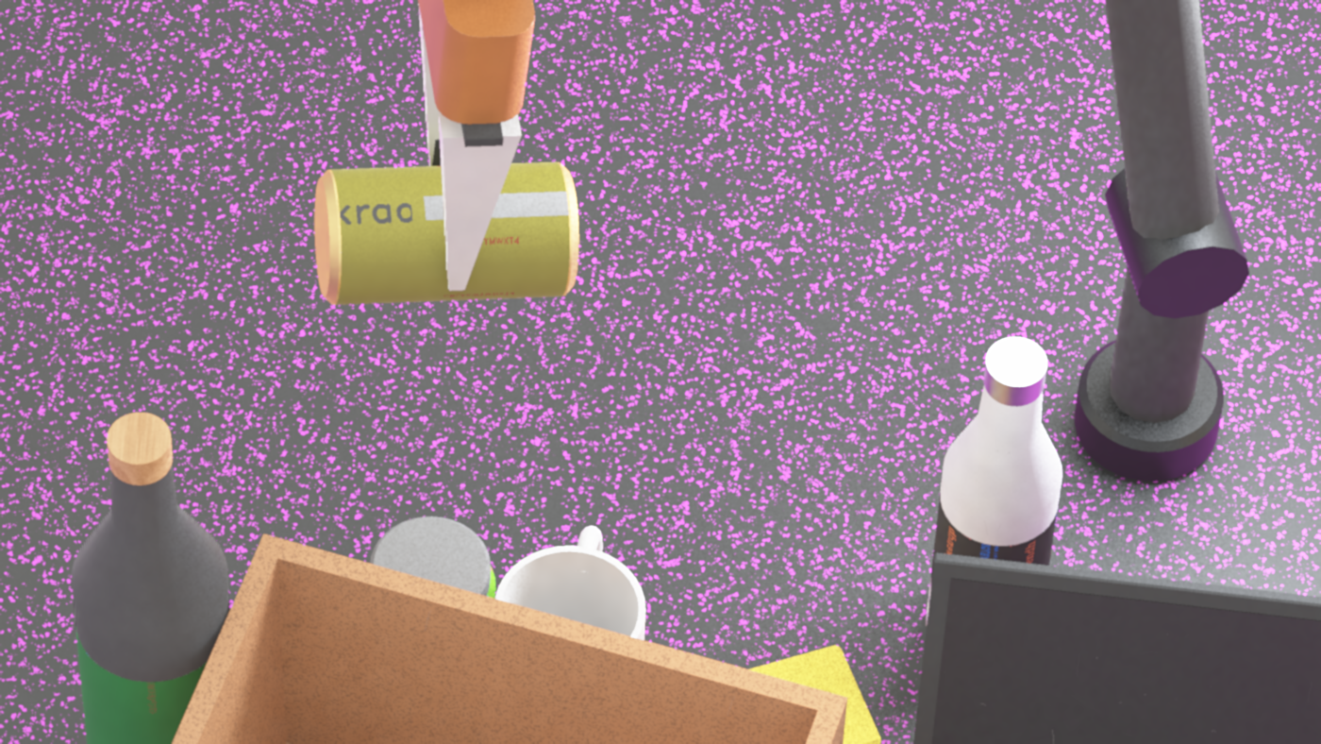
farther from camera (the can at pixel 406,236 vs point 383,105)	point 383,105
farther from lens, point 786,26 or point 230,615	point 786,26
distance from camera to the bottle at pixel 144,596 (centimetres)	280
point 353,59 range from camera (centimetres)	327
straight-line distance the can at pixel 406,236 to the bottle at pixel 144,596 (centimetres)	21
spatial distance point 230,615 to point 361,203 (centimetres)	21
